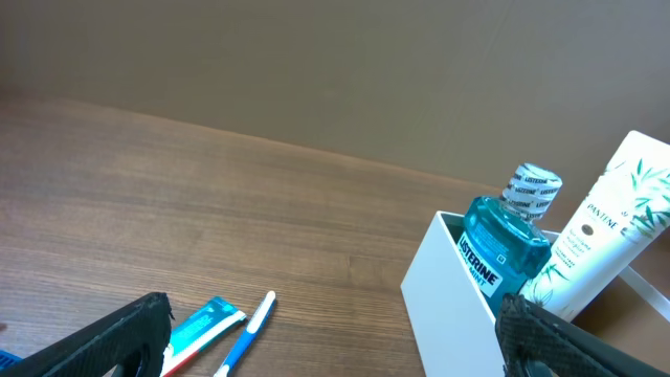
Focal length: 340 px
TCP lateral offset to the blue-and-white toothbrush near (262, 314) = left: 0.060 meters
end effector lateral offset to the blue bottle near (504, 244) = right: 0.127 meters
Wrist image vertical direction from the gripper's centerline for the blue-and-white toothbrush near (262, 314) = down
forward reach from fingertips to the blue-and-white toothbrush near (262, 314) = 0.134 meters
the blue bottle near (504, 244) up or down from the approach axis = down
